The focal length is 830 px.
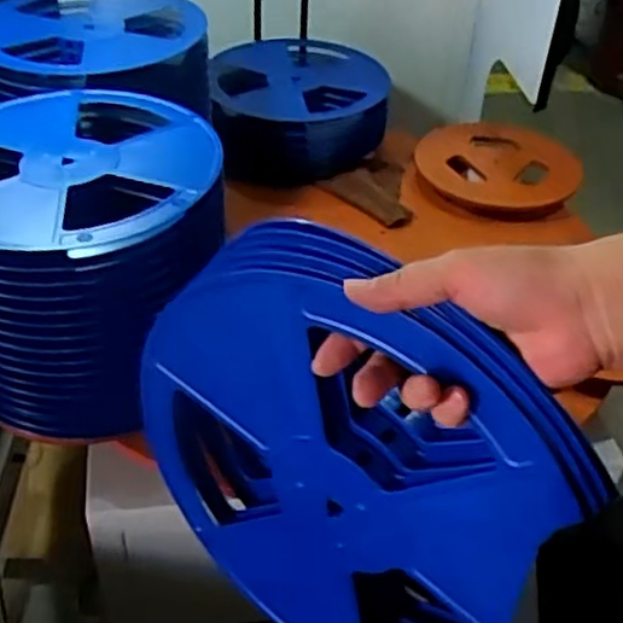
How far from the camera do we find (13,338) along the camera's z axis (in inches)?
32.17

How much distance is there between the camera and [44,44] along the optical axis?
3.690 ft

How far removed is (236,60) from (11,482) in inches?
33.24

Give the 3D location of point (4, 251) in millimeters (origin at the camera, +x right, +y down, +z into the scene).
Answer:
(-282, -55, 751)

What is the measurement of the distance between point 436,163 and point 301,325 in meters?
1.006

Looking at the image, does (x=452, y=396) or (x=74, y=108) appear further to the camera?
(x=74, y=108)

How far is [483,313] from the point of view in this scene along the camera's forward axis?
39.0 centimetres

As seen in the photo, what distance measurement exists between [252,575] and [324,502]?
0.127 meters

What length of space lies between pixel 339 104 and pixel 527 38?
418 mm

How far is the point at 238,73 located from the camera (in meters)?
1.458

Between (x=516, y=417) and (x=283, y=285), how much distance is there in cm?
13.8

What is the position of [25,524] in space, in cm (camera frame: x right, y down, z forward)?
(-48.1, 35.9, 136.7)

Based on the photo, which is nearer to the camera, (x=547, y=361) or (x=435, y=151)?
(x=547, y=361)

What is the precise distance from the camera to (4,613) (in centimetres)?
132.9

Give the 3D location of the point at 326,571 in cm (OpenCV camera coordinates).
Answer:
(1.0, 17.3, 54.5)

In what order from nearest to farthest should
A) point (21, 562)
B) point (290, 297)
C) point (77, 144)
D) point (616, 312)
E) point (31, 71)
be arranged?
point (616, 312), point (290, 297), point (77, 144), point (31, 71), point (21, 562)

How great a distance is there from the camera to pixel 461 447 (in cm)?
46.6

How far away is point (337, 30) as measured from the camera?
1770mm

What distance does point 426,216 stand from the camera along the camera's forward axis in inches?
52.36

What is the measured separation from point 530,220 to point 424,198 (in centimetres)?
17.1

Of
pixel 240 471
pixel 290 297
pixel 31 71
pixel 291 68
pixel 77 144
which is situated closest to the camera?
pixel 290 297

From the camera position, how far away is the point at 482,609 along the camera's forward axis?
46.7cm

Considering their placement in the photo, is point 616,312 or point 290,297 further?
point 290,297
